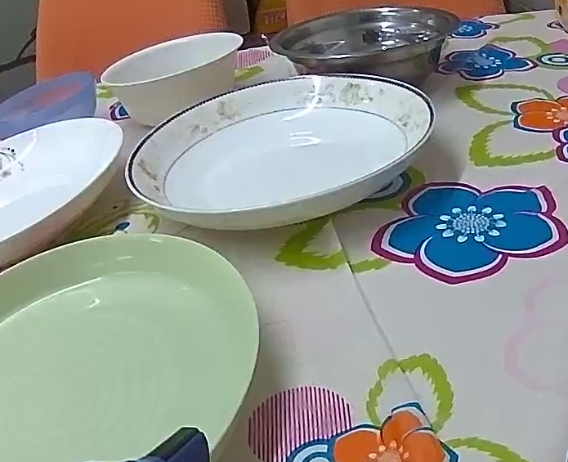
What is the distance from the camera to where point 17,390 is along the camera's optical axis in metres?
0.241

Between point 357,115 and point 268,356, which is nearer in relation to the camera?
point 268,356

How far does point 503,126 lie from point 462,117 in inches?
1.14

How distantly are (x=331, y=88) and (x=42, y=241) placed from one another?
0.673ft

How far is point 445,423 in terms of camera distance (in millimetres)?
185

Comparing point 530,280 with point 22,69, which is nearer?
point 530,280

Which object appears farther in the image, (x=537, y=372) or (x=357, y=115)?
(x=357, y=115)

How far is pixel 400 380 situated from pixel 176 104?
0.969ft

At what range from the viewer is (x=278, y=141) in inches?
15.37

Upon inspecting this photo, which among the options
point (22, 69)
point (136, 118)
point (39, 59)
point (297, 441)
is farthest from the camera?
point (22, 69)

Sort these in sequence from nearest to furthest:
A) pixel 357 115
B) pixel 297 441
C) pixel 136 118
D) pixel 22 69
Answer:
pixel 297 441 < pixel 357 115 < pixel 136 118 < pixel 22 69

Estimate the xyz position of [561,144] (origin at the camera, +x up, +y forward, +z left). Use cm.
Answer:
(5.4, 33.0, -16.0)

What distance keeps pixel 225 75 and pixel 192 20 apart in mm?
564

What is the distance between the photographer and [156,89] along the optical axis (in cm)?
41.9

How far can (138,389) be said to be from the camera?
228 millimetres

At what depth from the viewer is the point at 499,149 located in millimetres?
336

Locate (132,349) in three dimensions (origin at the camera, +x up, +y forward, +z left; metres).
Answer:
(-0.048, 0.249, 0.065)

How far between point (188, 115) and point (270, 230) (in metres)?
0.125

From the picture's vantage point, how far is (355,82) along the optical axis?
388 millimetres

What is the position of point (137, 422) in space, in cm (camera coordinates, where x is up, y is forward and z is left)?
(-6.8, 21.3, 5.6)

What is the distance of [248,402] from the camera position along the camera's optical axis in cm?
21.2

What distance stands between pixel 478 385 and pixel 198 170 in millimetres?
230

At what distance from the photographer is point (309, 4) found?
38.13 inches
